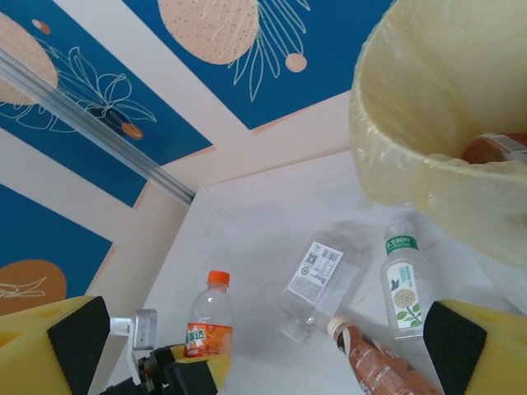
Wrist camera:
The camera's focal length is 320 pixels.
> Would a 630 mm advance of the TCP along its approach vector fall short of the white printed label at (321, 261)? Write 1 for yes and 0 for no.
0
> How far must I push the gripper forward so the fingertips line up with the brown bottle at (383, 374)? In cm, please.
about 15 cm
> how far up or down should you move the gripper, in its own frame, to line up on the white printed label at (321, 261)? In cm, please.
down by 23 cm
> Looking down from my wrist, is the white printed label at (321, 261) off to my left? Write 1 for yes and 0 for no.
0
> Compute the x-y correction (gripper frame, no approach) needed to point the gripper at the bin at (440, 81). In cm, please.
right by 16 cm; up by 3 cm
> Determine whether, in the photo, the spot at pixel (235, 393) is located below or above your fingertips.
below
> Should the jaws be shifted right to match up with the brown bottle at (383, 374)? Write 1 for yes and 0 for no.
1
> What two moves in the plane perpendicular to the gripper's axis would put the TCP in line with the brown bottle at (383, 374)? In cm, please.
right by 12 cm; down by 24 cm
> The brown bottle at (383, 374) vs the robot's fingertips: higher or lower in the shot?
lower
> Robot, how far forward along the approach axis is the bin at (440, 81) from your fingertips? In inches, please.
about 10 in
